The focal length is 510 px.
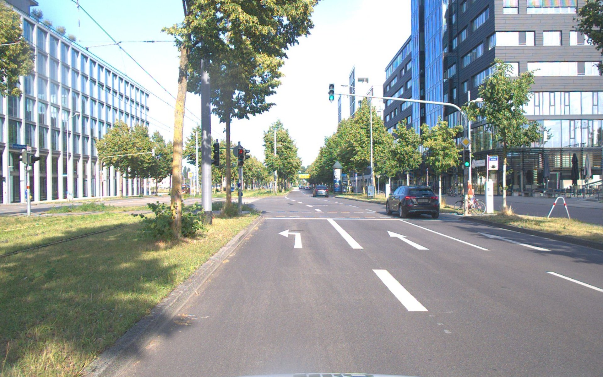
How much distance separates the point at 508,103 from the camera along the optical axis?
22.0m

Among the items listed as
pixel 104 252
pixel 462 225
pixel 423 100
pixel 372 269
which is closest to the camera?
pixel 372 269

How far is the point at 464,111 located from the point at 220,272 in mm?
16931

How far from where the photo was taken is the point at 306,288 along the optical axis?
24.6ft

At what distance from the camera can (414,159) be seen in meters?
40.0

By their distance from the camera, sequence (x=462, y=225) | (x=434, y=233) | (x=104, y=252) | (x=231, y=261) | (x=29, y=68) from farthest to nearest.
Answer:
(x=29, y=68), (x=462, y=225), (x=434, y=233), (x=104, y=252), (x=231, y=261)

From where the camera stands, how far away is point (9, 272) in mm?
8719

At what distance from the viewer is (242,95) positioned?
23.7 metres

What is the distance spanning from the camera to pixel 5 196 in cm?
6556

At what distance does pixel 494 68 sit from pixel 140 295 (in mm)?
19292

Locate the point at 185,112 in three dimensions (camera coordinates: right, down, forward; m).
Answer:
(-2.95, -1.69, 12.36)

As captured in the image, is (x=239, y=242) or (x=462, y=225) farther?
(x=462, y=225)

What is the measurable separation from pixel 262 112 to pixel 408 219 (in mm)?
8153

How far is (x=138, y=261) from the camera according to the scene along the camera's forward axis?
8.90 m

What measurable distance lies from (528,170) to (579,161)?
7335mm

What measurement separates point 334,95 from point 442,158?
8984mm

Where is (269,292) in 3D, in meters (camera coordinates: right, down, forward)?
(-0.52, 1.43, 7.11)

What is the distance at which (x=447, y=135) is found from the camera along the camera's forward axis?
103 ft

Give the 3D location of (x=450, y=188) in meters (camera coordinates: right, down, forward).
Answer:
(17.59, 0.34, 62.10)

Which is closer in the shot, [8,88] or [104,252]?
[104,252]

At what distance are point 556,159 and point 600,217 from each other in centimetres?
3589

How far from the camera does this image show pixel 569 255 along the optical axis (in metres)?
11.2

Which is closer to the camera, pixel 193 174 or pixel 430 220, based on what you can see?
pixel 430 220
